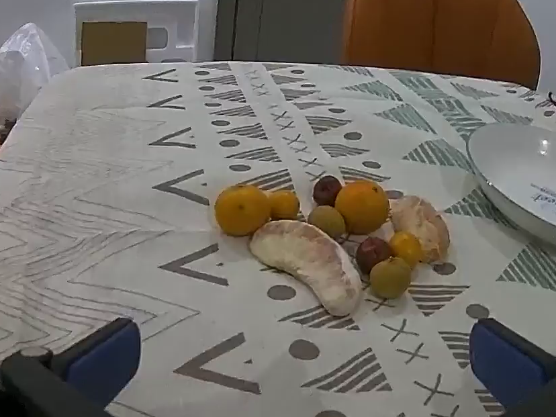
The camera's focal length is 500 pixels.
To bring the white bowl seen at (549,184) to the orange seen at (363,202), is the motion to the right or to the left in the image?
Left.
State whether the orange seen at (363,202) lies to the right or left of the small round fruit seen at (244,208) as seen in the image.
Right.
Is the orange seen at (363,202) under 0.02m wide? True or false?
False.
Does the width of the small round fruit seen at (244,208) exceed 0.1m? True or false?
False.
